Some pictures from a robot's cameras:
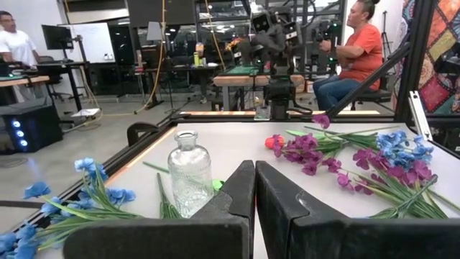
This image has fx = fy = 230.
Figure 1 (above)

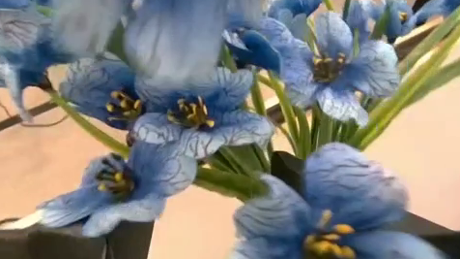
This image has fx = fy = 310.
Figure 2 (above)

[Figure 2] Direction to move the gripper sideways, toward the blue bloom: left.
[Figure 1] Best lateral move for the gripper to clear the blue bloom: right.
